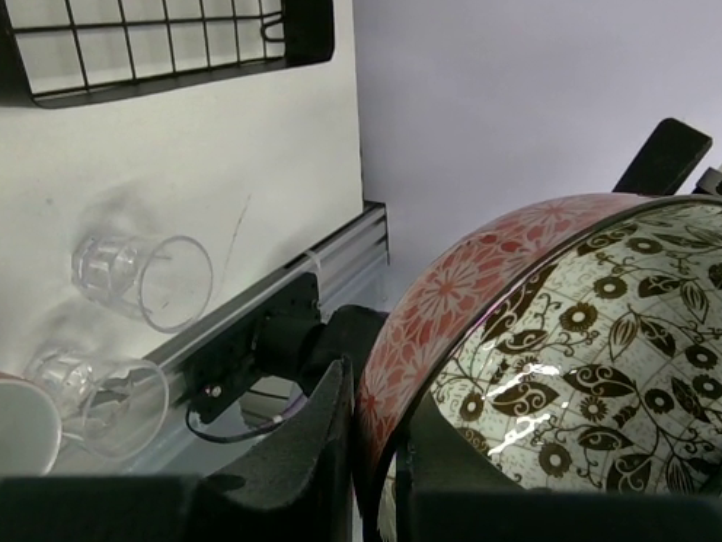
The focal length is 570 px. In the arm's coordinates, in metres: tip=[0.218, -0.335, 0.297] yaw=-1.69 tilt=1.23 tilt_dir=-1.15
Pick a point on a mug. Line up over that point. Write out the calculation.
Mug: at (0, 423)
Going straight down, the gripper lands: left of the image
Error right in the image ≈ 0.023 m
Error up in the image ≈ -0.088 m
Image right, in the arm's axes = (cos(yaw), sin(yaw)) = (cos(-1.69), sin(-1.69)) = (-0.119, -0.993)
Image up, in the arm's axes = (-sin(yaw), cos(yaw)) = (0.993, -0.119)
Move = error right * image right + error up * image up = 0.023 * (-0.119, -0.993) + (-0.088) * (0.993, -0.119) = (-0.090, -0.012) m
Target = tip + move = (0.218, -0.335) + (-0.090, -0.012) = (0.128, -0.347) m
Distance to move = sqrt((-0.090)^2 + (-0.012)^2) = 0.091 m
Lined up already (within 0.02 m)? 0.091 >= 0.02, so no
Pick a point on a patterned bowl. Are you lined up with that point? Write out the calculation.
Patterned bowl: at (596, 338)
Going straight down, the gripper lands: left of the image
Error right in the image ≈ 0.047 m
Error up in the image ≈ 0.000 m
Image right, in the arm's axes = (cos(yaw), sin(yaw)) = (cos(-1.69), sin(-1.69)) = (-0.119, -0.993)
Image up, in the arm's axes = (-sin(yaw), cos(yaw)) = (0.993, -0.119)
Move = error right * image right + error up * image up = 0.047 * (-0.119, -0.993) + 0.000 * (0.993, -0.119) = (-0.006, -0.047) m
Target = tip + move = (0.218, -0.335) + (-0.006, -0.047) = (0.212, -0.382) m
Distance to move = sqrt((-0.006)^2 + (-0.047)^2) = 0.047 m
Lined up (within 0.02 m)? 0.047 >= 0.02, so no
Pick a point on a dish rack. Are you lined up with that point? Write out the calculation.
Dish rack: at (42, 29)
Going straight down, the gripper lands: left of the image
Error right in the image ≈ 0.127 m
Error up in the image ≈ 0.098 m
Image right, in the arm's axes = (cos(yaw), sin(yaw)) = (cos(-1.69), sin(-1.69)) = (-0.119, -0.993)
Image up, in the arm's axes = (-sin(yaw), cos(yaw)) = (0.993, -0.119)
Move = error right * image right + error up * image up = 0.127 * (-0.119, -0.993) + 0.098 * (0.993, -0.119) = (0.082, -0.138) m
Target = tip + move = (0.218, -0.335) + (0.082, -0.138) = (0.300, -0.473) m
Distance to move = sqrt(0.082^2 + (-0.138)^2) = 0.161 m
Lined up (within 0.02 m)? 0.161 >= 0.02, so no
